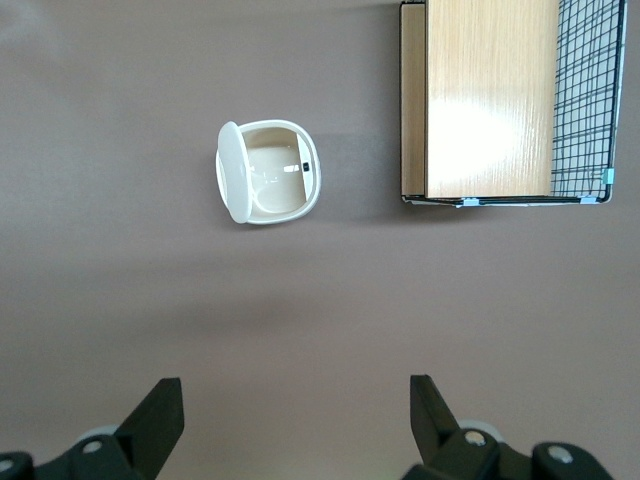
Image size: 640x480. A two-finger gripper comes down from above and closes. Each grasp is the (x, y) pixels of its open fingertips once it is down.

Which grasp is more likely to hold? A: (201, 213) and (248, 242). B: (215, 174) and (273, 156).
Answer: B

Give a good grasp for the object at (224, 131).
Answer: [[195, 156], [257, 142]]

